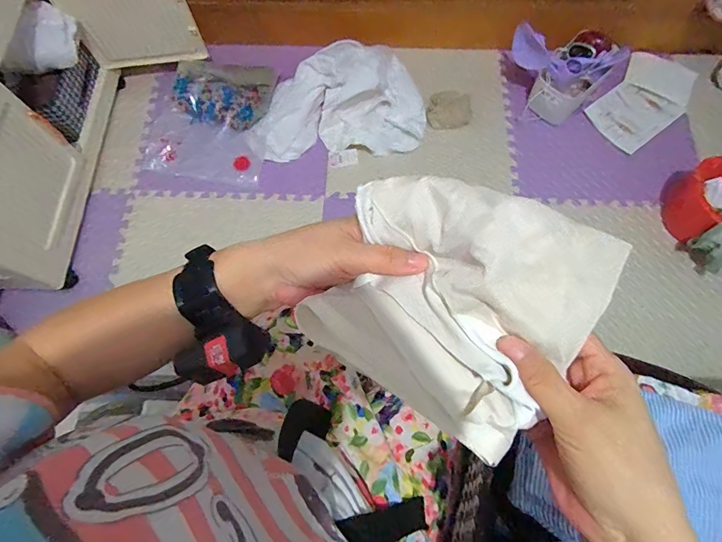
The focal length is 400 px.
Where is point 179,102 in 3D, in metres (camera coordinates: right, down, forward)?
(-0.541, -0.501, 1.199)

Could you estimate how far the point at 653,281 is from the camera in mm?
1209

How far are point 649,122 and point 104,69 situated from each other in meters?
1.69

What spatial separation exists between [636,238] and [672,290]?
0.583 feet

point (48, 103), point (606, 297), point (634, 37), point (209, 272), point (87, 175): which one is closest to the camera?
point (606, 297)

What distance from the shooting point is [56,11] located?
102.4 centimetres

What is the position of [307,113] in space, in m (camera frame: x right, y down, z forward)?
(-0.161, -0.478, 1.219)

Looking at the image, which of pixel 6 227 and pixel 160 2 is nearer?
pixel 6 227

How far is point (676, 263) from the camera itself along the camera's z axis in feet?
3.84

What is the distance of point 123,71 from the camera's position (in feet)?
4.07

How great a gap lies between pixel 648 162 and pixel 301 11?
3.890 feet

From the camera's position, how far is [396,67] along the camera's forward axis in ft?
3.96

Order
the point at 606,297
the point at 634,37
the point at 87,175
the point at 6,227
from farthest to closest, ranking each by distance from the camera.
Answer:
1. the point at 634,37
2. the point at 87,175
3. the point at 6,227
4. the point at 606,297

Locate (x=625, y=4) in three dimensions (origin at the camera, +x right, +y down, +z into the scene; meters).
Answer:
(0.844, -0.849, 1.274)

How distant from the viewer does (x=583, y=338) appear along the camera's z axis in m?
0.24

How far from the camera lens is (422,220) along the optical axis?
0.27 meters

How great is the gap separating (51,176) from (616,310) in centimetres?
164.3

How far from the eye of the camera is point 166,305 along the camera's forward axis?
30.5 centimetres

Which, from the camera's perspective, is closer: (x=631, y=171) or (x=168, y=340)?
(x=168, y=340)

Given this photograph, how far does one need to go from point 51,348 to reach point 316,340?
205 mm

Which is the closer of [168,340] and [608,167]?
[168,340]

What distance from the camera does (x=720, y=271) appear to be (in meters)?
1.10

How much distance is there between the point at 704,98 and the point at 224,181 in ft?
5.38
